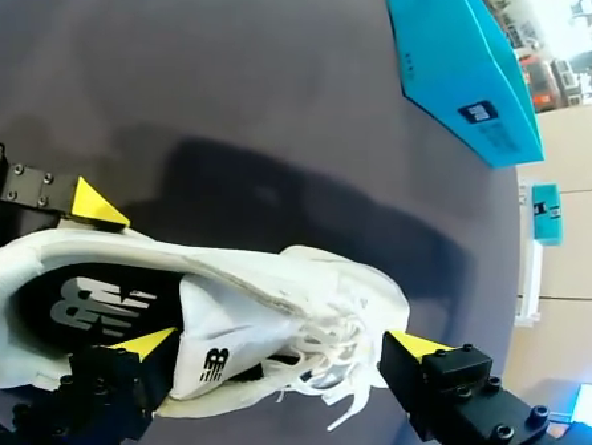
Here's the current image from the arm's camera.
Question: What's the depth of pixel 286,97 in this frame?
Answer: Pixel 286,97 is at a depth of 23.1 cm.

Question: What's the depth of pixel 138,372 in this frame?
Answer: Pixel 138,372 is at a depth of 6.7 cm.

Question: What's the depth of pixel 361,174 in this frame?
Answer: Pixel 361,174 is at a depth of 27.3 cm.

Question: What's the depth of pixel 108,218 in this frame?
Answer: Pixel 108,218 is at a depth of 12.5 cm.

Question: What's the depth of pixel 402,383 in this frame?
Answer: Pixel 402,383 is at a depth of 8.6 cm.

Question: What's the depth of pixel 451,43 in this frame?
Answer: Pixel 451,43 is at a depth of 25.9 cm.

